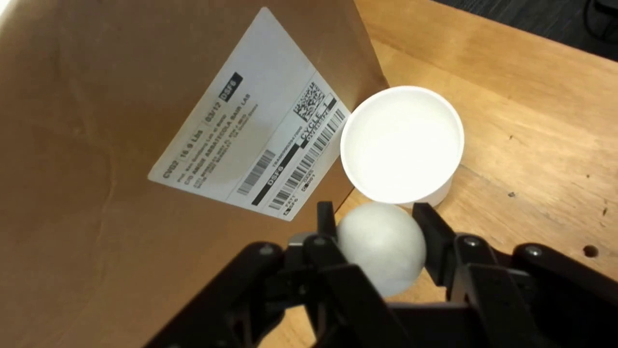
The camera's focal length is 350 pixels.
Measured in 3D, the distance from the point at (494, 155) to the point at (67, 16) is 32.8 centimeters.
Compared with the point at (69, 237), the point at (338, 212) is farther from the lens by 21.8 centimeters.
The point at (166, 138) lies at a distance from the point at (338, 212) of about 23.9 centimeters.
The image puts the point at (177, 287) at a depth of 24.2 centimeters.
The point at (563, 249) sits 28.7 centimeters from the camera.
